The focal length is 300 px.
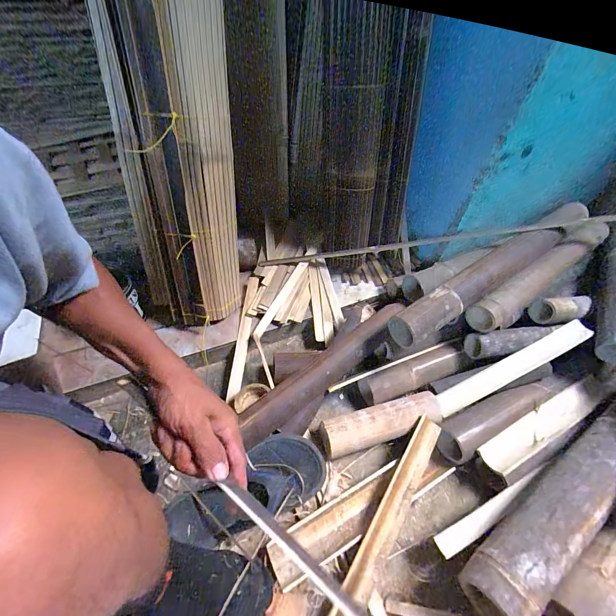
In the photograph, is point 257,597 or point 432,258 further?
point 432,258

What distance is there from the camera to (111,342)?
324 millimetres

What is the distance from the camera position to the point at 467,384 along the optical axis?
63.0 cm

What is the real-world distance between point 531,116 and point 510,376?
19.56 inches

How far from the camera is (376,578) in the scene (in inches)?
19.33

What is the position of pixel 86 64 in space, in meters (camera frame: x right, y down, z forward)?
(-0.364, -0.399, 0.492)

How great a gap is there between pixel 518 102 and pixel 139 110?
624 mm

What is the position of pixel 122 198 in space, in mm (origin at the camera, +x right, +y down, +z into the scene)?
(-366, -216, 592)

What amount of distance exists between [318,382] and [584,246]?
738mm

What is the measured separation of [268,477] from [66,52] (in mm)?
788

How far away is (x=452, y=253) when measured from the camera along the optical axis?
0.79m

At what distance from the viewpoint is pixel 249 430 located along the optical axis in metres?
0.56

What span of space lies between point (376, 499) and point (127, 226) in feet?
2.36

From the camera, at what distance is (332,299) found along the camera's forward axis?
2.560 feet

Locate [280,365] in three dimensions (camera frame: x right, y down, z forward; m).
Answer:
(-0.059, 0.125, 0.648)

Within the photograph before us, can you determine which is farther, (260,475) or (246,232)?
(246,232)

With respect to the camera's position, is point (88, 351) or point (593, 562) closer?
point (593, 562)

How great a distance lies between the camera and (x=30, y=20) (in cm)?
46.4

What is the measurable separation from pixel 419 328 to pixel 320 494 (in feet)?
1.17

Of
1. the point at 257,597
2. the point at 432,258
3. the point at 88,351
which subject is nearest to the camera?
the point at 257,597

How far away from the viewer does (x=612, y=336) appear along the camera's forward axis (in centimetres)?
59.6

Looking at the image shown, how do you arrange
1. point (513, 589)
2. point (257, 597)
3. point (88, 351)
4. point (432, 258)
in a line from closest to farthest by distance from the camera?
point (513, 589), point (257, 597), point (88, 351), point (432, 258)

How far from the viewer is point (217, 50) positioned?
0.39 meters
